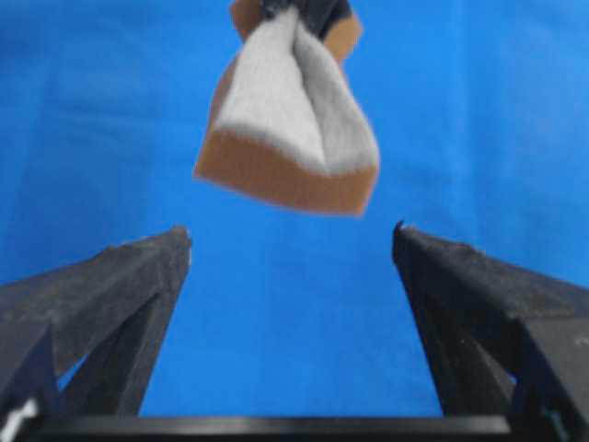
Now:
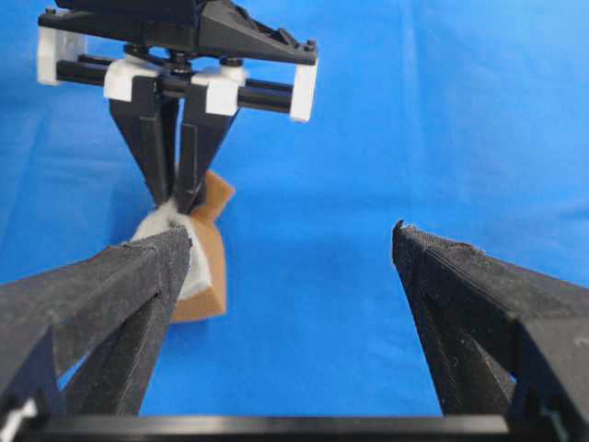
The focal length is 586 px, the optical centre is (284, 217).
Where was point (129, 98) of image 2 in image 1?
moved
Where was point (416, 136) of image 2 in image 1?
[460, 103]
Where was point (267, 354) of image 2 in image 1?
[293, 343]
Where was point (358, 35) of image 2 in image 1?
out of view
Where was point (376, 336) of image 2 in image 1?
[409, 328]
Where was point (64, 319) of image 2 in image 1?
on the gripper
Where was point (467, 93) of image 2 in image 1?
[519, 55]
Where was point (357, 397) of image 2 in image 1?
[387, 393]
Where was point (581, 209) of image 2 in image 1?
out of view
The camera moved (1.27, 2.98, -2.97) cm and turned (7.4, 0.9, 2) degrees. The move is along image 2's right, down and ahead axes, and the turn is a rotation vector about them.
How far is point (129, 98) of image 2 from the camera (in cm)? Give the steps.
In image 1: it moved, so can't triangulate
Depth by eye ≈ 28.1 cm
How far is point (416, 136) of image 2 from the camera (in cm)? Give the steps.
In image 1: (460, 103)
Lens distortion: small
Corrected for the turn = (460, 103) rotated by (-7.4, -0.9, -2) degrees = (444, 175)
Disparity in y = 175 - 136 = 39 px
Pixels from centre = 175 - 217 = -42 px
Depth = (focal length * move down - pixels from centre * move ahead) / disparity = (586 * 2.98 - (-42) * (-2.97)) / 39 = (1746.28 - 124.74) / 39 = 1621.54 / 39 = 41.6 cm
